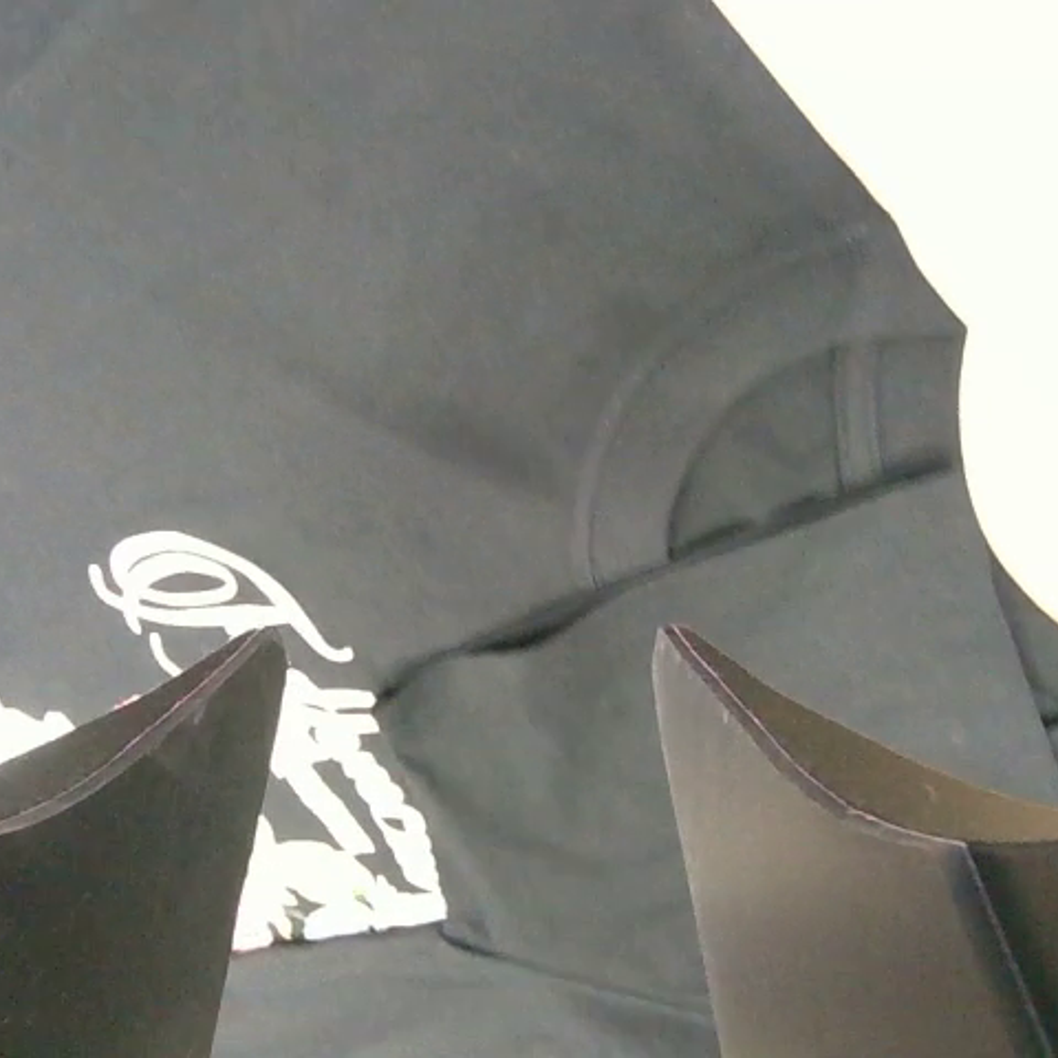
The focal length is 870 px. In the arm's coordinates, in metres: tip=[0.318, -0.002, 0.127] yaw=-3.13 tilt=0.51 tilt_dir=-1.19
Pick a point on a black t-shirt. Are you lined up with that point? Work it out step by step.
Black t-shirt: at (466, 342)
Spot straight below the gripper: (554, 453)
Error right in the picture ≈ -0.026 m
Error up in the picture ≈ 0.031 m
Picture right, in the arm's axes = (cos(yaw), sin(yaw)) = (cos(-3.13), sin(-3.13)) = (-1.000, -0.012)
Picture up, in the arm's axes = (-sin(yaw), cos(yaw)) = (0.012, -1.000)
Move = error right · picture right + error up · picture up = -0.026 · (-1.000, -0.012) + 0.031 · (0.012, -1.000) = (0.026, -0.031) m
Goal = tip + move = (0.318, -0.002) + (0.026, -0.031) = (0.344, -0.033) m
Length of the move = √(0.026² + (-0.031)²) = 0.040 m
Lined up (within 0.02 m)? 0.040 ≥ 0.02, so no
